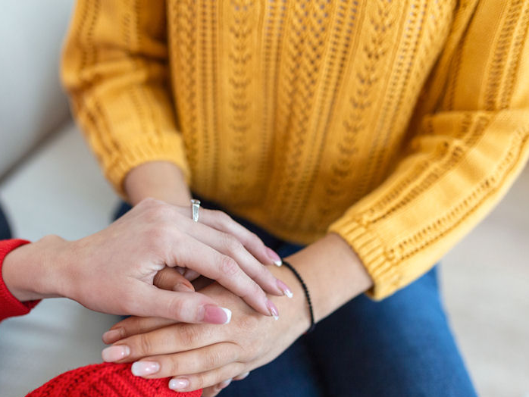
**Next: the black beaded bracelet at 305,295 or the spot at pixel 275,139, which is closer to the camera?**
Of the two, the black beaded bracelet at 305,295 and the spot at pixel 275,139, the one nearest the camera is the black beaded bracelet at 305,295.

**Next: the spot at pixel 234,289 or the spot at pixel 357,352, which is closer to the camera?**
Of the two, the spot at pixel 234,289 and the spot at pixel 357,352, the one nearest the camera is the spot at pixel 234,289.

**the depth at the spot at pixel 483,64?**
Judging by eye, the spot at pixel 483,64 is 44.9 cm from the camera.

